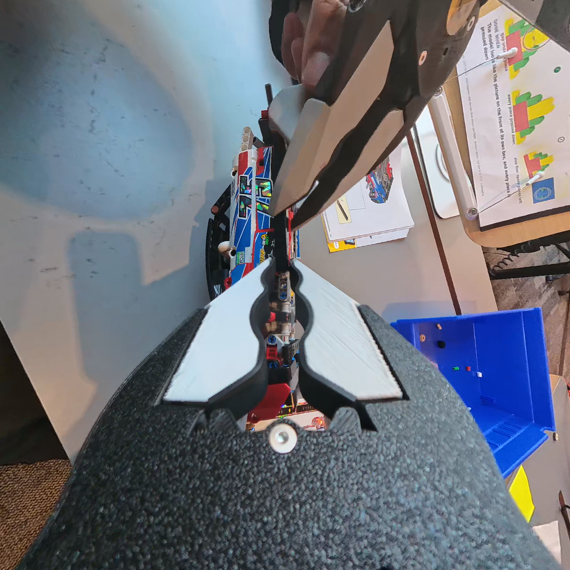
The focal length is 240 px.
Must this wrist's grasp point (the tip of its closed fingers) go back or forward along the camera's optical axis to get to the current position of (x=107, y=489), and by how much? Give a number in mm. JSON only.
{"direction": "back", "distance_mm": 106}

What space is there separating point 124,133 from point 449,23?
0.255m

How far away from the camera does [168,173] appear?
0.782 feet

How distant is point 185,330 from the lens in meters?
0.085

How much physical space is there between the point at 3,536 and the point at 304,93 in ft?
3.773

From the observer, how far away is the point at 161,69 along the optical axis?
0.796 ft

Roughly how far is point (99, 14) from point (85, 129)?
11.3cm

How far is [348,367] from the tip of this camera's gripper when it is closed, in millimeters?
92

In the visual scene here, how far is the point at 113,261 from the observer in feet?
0.690

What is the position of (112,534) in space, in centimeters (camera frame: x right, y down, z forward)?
(-2.8, 4.1, 3.9)

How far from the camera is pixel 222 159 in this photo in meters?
0.267

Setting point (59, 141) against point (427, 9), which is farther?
point (59, 141)

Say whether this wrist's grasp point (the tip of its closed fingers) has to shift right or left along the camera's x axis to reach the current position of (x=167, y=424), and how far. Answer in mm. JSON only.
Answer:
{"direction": "left", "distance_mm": 28}

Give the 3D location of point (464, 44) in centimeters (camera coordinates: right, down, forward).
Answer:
(10.7, -14.4, 14.3)

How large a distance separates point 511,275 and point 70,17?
7.354ft

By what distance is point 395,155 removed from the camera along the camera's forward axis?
40.1 centimetres

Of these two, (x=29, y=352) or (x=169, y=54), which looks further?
(x=169, y=54)

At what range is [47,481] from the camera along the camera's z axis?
2.166ft

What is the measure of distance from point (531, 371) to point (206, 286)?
0.575m

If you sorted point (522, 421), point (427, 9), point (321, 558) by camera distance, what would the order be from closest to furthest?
point (321, 558) → point (427, 9) → point (522, 421)

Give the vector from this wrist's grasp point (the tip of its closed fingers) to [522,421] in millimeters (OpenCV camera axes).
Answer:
(424, 258, 274)

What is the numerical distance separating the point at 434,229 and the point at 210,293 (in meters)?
0.456

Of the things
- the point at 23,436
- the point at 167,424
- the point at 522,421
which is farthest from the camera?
the point at 522,421

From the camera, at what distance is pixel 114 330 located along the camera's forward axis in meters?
0.206

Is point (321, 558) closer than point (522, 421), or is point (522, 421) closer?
point (321, 558)

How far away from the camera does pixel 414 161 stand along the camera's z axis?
44.9 centimetres

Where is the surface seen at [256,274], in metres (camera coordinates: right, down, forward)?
(-0.014, -0.005, 0.117)
